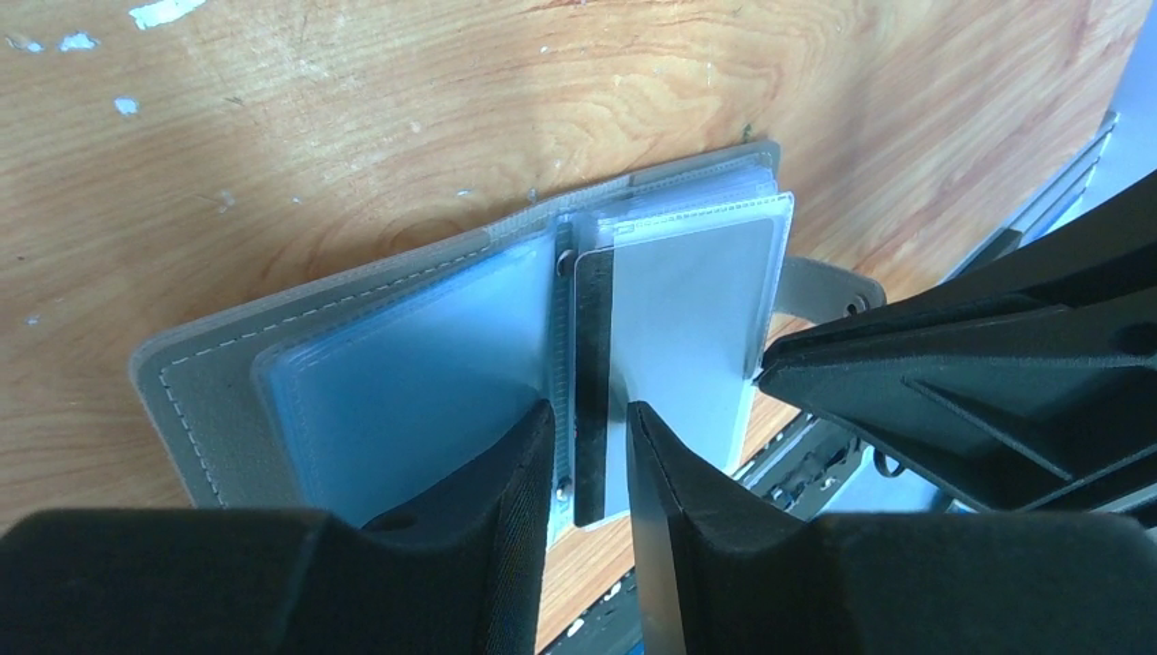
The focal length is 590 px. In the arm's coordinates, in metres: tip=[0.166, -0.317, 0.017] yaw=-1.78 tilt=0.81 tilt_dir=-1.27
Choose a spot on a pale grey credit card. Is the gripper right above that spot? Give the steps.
Pale grey credit card: at (682, 319)
Spot straight below the gripper: (586, 407)
Gap right in the picture ≈ 0.025 m
Gap up in the picture ≈ 0.020 m
Picture right, in the arm's axes = (cos(yaw), sin(yaw)) = (cos(-1.78), sin(-1.78)) = (-0.208, -0.978)
Picture up, in the arm's axes = (-sin(yaw), cos(yaw)) = (0.978, -0.208)
Move = gap right * picture right + gap up * picture up = 0.025 * (-0.208, -0.978) + 0.020 * (0.978, -0.208) = (0.014, -0.029) m
Target = tip + move = (0.166, -0.317) + (0.014, -0.029) = (0.180, -0.346) m
Length of the move = sqrt(0.014^2 + (-0.029)^2) = 0.032 m
Lined up (within 0.02 m)? 0.032 >= 0.02, so no
